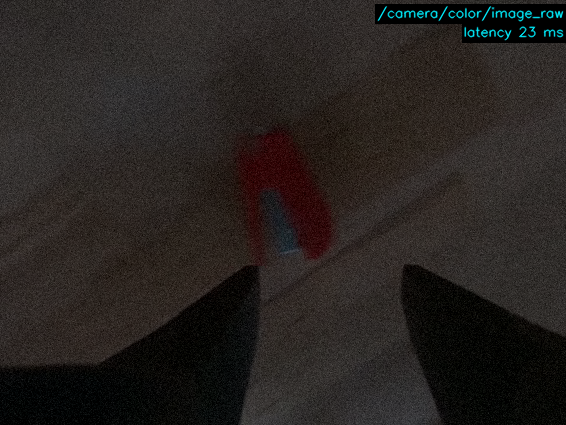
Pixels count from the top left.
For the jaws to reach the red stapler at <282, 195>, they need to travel 1.5 centimeters left, 2.4 centimeters up and 0.4 centimeters forward.
